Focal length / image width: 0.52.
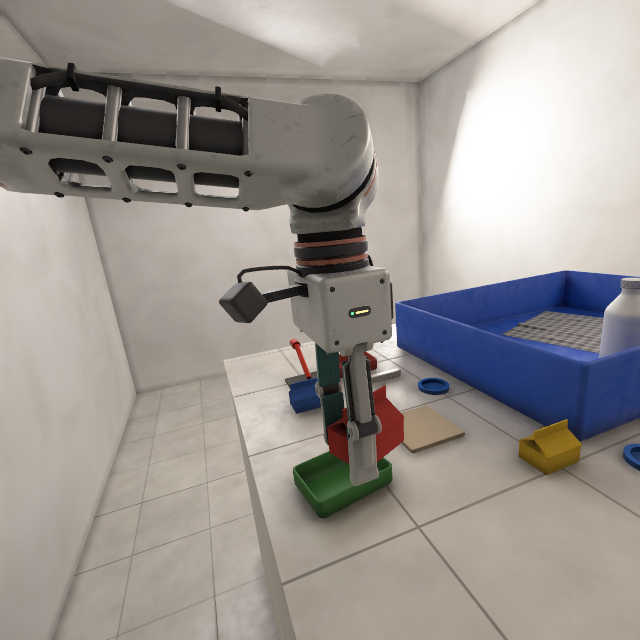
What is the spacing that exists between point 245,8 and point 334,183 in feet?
7.206

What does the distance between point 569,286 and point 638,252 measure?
0.938 m

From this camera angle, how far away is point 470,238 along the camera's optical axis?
9.258 feet

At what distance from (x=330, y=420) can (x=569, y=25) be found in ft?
8.602

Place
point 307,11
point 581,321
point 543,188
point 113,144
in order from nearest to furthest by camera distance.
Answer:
1. point 113,144
2. point 581,321
3. point 307,11
4. point 543,188

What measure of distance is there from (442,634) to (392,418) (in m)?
0.203

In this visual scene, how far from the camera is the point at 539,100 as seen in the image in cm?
210.3

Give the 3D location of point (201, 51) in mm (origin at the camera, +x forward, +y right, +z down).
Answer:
(2175, -736, -1668)

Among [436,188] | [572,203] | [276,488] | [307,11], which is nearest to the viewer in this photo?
[276,488]

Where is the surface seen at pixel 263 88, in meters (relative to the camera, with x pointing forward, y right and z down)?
(2.655, -0.428, -1.756)

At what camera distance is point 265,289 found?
2998 mm

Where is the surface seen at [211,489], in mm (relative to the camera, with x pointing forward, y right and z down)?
(1695, -525, 821)

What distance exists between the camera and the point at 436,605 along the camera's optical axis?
357mm

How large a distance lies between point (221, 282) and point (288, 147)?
2741mm

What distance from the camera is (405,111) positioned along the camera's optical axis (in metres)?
3.071

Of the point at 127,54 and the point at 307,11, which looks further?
the point at 127,54

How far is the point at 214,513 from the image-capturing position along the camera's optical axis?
60.94 inches

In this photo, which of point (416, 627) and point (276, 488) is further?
point (276, 488)

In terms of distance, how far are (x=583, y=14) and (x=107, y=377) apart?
10.926 ft

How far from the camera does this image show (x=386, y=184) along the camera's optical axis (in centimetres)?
316.1

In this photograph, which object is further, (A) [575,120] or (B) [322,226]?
(A) [575,120]

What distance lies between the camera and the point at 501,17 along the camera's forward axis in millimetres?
2137

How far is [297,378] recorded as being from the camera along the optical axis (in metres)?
0.901
